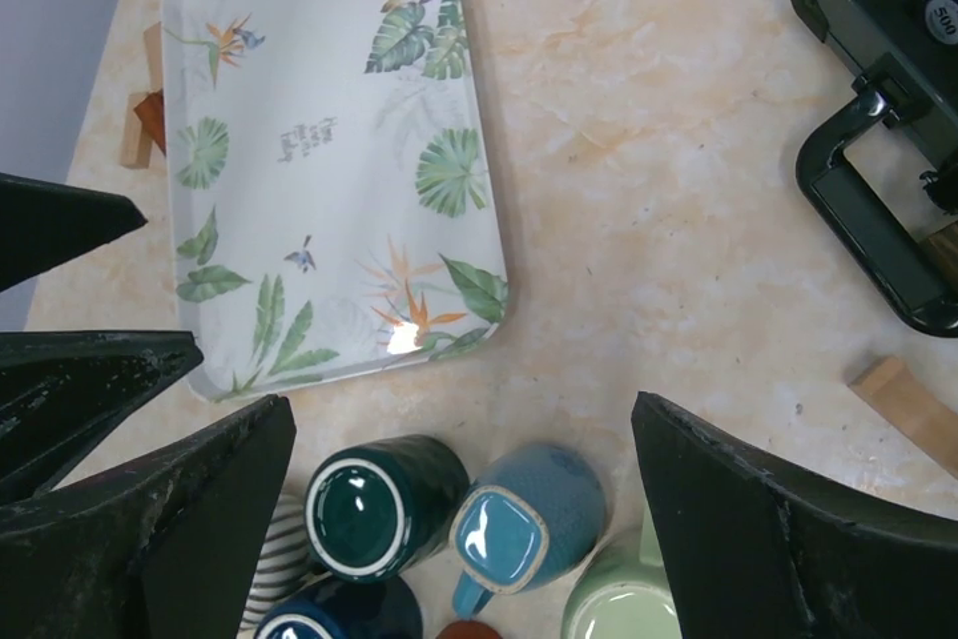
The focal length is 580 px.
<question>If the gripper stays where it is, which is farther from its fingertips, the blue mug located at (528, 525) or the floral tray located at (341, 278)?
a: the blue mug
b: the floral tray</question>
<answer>b: the floral tray</answer>
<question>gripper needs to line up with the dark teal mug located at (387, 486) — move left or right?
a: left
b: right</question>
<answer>a: left</answer>
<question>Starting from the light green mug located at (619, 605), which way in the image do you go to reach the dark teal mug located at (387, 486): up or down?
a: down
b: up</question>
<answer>b: up</answer>
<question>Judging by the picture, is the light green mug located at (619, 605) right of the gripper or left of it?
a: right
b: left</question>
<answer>a: right</answer>
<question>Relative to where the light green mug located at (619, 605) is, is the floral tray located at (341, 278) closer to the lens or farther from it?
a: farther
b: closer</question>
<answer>a: farther</answer>
